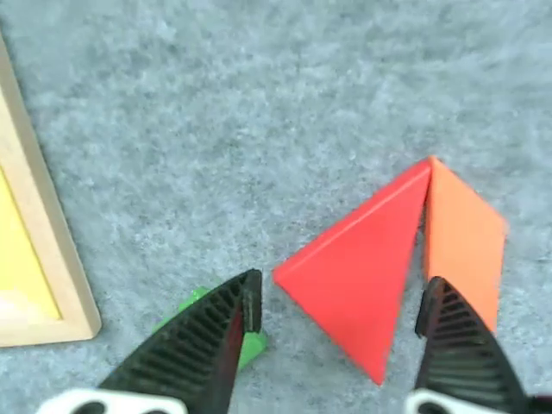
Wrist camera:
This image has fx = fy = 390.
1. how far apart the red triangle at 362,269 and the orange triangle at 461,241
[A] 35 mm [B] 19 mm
[A]
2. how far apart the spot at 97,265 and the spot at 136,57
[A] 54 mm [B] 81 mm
[B]
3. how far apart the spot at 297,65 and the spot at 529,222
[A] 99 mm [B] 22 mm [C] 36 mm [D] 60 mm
[A]
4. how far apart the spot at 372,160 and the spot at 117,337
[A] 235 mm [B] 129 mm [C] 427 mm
[B]
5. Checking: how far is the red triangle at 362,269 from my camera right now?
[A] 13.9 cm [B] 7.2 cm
[A]
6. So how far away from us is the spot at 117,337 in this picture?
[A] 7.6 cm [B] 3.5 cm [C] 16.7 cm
[C]
